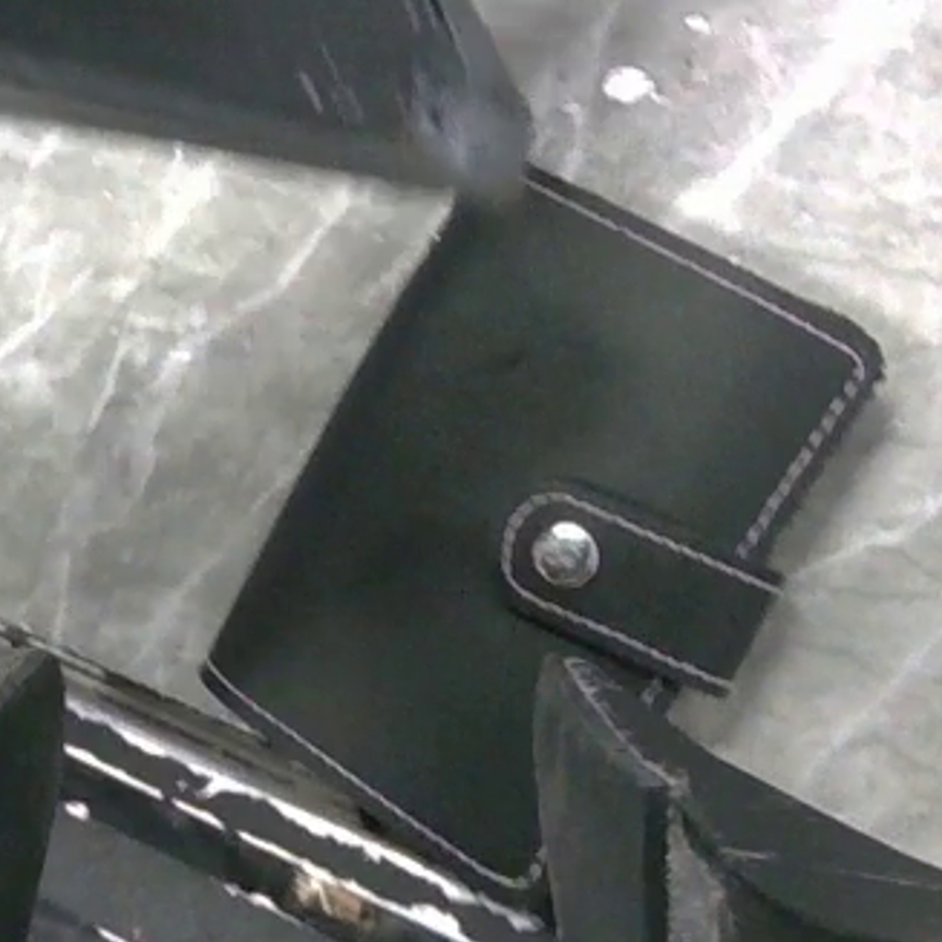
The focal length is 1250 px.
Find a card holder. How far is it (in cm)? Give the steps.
Pixel: (606, 396)
Edges: (389, 824), (688, 245)
Apparent size = √((688 - 389)² + (824 - 245)²) = 652 px
True size ≈ 10.7 cm
Depth = focal length · true size / apparent size = 1250 · 10.7 / 652 = 20.5 cm
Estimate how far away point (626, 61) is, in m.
0.222
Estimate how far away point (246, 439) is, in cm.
24.2
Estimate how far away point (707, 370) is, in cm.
19.6
